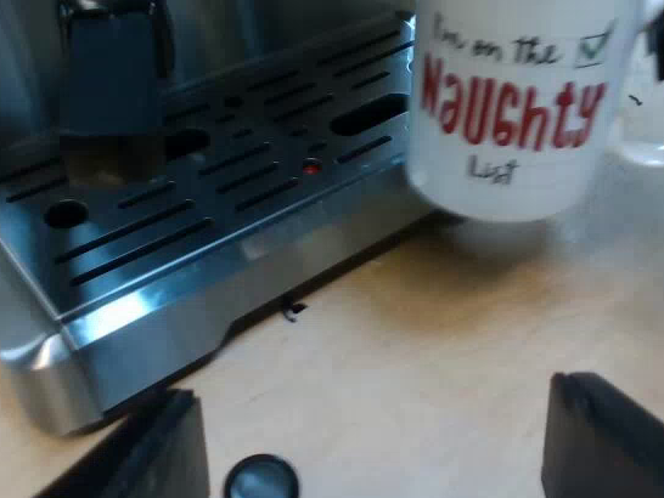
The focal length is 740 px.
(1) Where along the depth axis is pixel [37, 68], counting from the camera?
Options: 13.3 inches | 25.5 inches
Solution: 13.3 inches
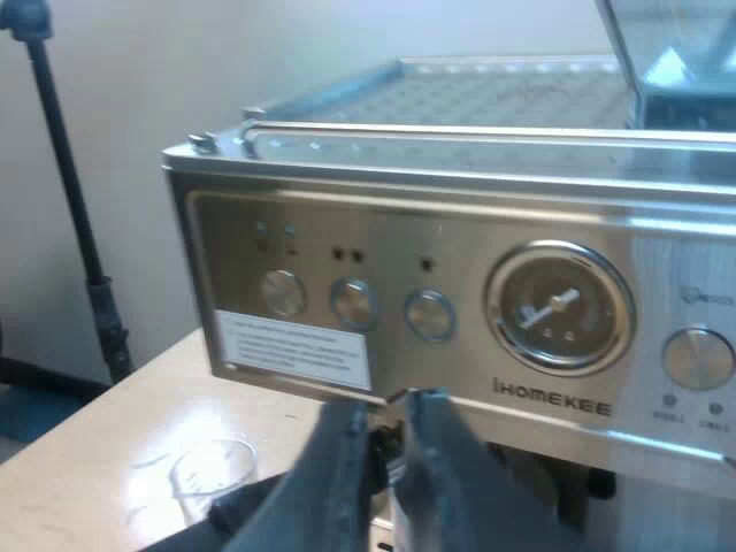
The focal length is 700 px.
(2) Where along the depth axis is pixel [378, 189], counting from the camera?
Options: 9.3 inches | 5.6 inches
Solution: 9.3 inches
